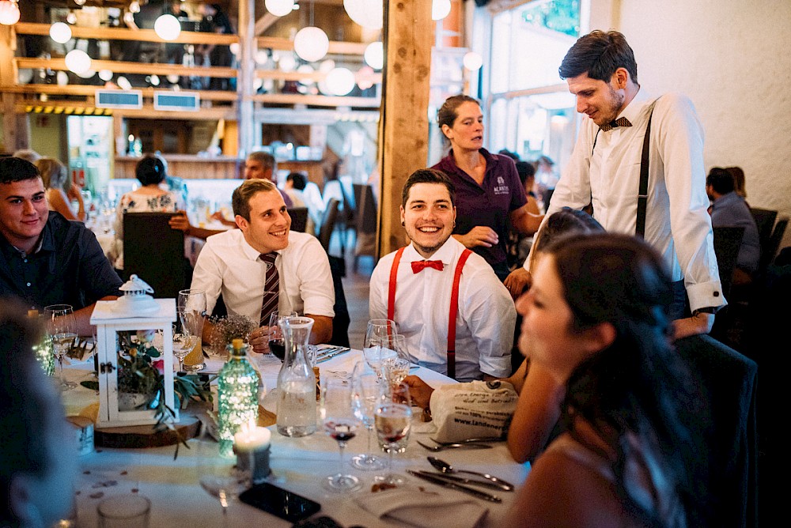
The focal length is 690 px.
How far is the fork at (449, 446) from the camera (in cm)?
170.7
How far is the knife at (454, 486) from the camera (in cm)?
148.3
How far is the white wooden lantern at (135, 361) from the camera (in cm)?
172.1
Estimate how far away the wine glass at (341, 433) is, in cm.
163.7
